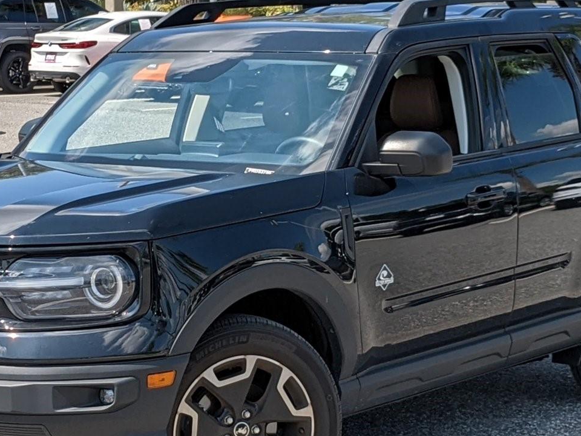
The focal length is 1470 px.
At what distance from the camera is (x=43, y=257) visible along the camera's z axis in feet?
15.2

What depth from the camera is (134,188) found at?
5.13 metres

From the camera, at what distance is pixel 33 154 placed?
622 cm

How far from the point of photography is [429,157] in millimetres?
5483

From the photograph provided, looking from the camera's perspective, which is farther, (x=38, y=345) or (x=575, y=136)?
(x=575, y=136)

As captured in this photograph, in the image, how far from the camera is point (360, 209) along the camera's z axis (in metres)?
5.49

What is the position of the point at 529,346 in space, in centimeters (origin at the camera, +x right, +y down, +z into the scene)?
(103, 55, 636)

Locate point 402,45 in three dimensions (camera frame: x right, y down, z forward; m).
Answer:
(0.45, -0.69, 5.96)

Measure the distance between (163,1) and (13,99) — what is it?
36.2 meters

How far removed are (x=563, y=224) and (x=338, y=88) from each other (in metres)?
1.34

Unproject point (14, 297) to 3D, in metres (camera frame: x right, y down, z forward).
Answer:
(-0.87, 0.25, 4.62)

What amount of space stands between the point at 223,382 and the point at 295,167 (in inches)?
38.8

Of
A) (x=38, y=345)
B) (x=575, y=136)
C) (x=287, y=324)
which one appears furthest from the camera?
(x=575, y=136)

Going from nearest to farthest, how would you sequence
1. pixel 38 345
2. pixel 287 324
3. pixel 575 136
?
pixel 38 345 → pixel 287 324 → pixel 575 136

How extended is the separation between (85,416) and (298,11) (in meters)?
3.21

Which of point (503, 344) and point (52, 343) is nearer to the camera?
point (52, 343)

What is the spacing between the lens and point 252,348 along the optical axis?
16.4 ft

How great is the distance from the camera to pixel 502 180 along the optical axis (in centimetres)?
618

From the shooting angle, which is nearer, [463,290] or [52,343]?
[52,343]

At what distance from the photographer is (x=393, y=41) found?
19.5 feet

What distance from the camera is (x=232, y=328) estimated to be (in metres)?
4.97

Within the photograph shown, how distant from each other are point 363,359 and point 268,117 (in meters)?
1.04

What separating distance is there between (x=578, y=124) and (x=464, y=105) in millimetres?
820
